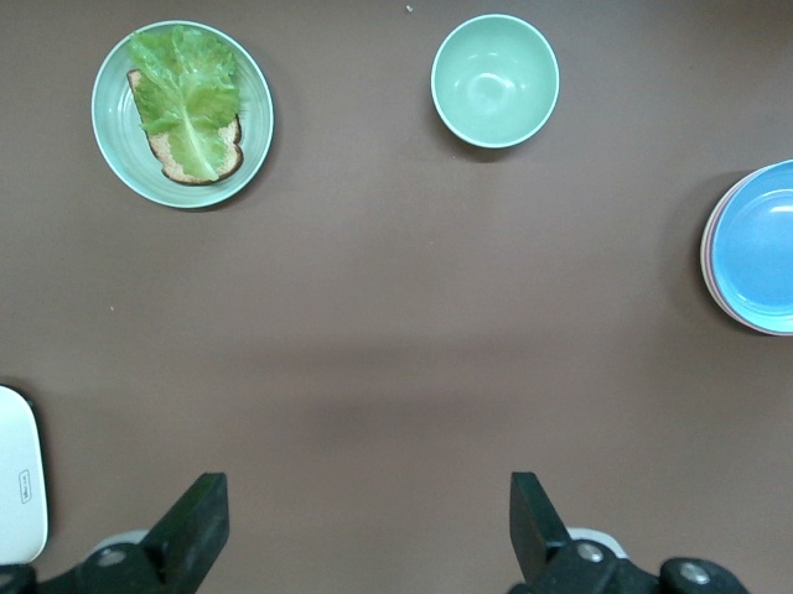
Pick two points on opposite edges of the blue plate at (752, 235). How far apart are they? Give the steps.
Actual size ~ 16.8 cm
Opposite edges: (752, 178), (752, 326)
Apparent size = 326 - 178 = 148 px
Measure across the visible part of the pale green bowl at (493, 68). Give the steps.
Actual size ~ 13.5 cm
Opposite edges: (431, 81), (558, 81)
Apparent size = 558 - 431 = 127 px
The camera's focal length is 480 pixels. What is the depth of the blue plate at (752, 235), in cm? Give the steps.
Distance = focal length * actual size / apparent size = 480 * 16.8 / 148 = 54.5 cm
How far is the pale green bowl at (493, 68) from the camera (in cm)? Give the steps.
Distance = focal length * actual size / apparent size = 480 * 13.5 / 127 = 51.0 cm
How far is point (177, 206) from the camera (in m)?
0.539
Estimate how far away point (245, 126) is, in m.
0.546
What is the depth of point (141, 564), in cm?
10.1
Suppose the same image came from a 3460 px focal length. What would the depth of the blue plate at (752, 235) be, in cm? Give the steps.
Distance = focal length * actual size / apparent size = 3460 * 16.8 / 148 = 392.8 cm
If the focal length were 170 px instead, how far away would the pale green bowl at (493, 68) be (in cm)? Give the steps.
Distance = focal length * actual size / apparent size = 170 * 13.5 / 127 = 18.1 cm
